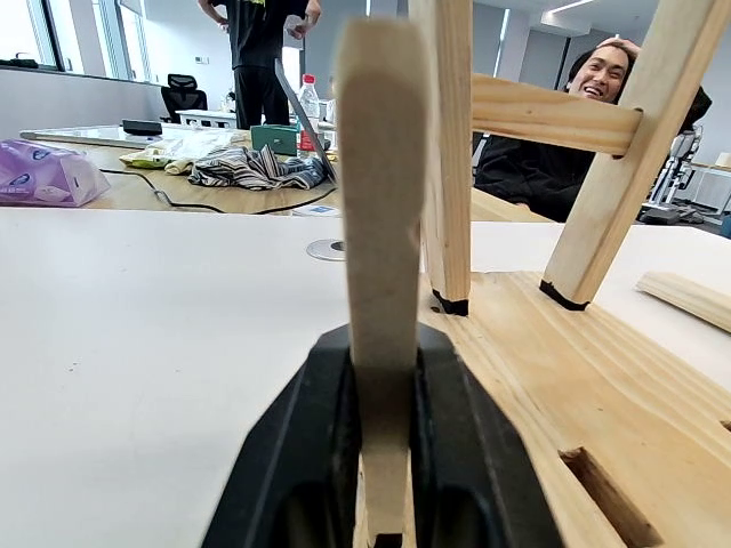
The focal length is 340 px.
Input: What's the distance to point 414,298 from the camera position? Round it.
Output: Roughly 6 centimetres from the viewpoint.
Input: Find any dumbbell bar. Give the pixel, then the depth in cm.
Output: I can't spot any dumbbell bar.
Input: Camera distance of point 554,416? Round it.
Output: It's roughly 16 centimetres from the lens.
